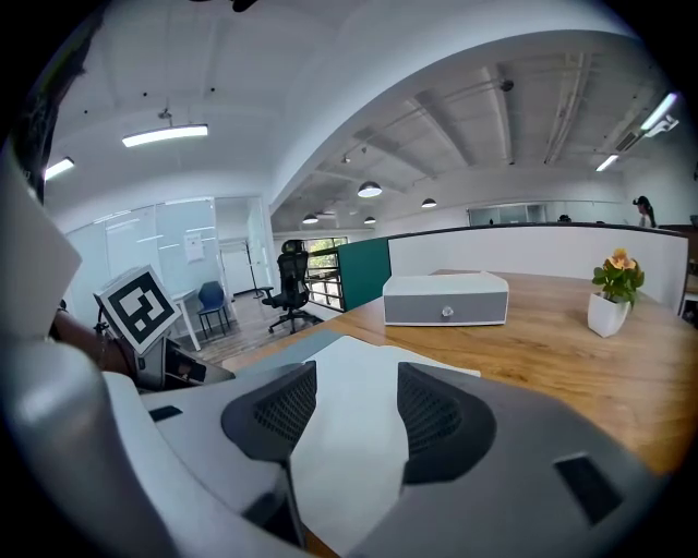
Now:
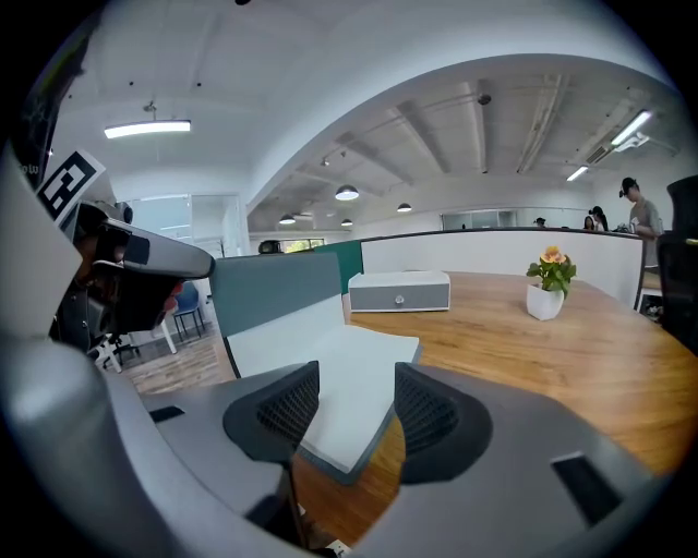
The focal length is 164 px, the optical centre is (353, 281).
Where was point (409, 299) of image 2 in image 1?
[459, 311]
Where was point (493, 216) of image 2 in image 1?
[521, 210]
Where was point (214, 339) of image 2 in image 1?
[239, 337]
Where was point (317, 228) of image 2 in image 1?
[340, 226]
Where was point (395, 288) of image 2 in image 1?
[441, 297]
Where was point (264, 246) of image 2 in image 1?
[287, 246]
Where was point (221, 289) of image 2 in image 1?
moved
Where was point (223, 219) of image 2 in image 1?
[247, 220]
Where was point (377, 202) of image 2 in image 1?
[401, 198]
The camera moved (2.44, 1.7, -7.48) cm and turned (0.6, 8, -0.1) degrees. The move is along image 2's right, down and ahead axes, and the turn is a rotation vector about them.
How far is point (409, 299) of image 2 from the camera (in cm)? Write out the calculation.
Same point in image 1: (459, 311)
Lens distortion: too large to triangulate
Depth ≈ 37.5 cm
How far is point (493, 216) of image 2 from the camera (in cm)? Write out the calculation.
Same point in image 1: (521, 210)
Lens distortion: too large to triangulate
Depth ≈ 393.1 cm
